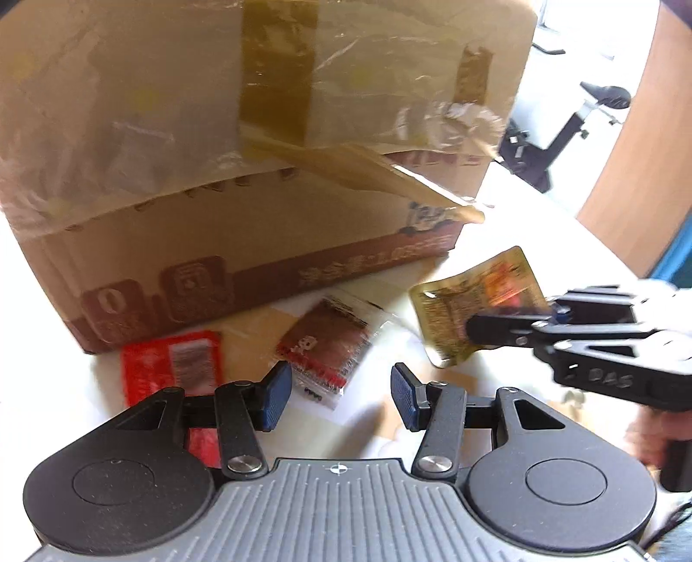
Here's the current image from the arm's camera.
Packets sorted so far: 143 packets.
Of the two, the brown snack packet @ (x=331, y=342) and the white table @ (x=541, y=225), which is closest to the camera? the brown snack packet
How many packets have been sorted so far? So far, 143 packets have been sorted.
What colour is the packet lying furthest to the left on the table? The packet furthest to the left is red.
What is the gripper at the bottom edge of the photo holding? Nothing, its jaws are empty.
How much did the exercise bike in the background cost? Can't tell from the photo.
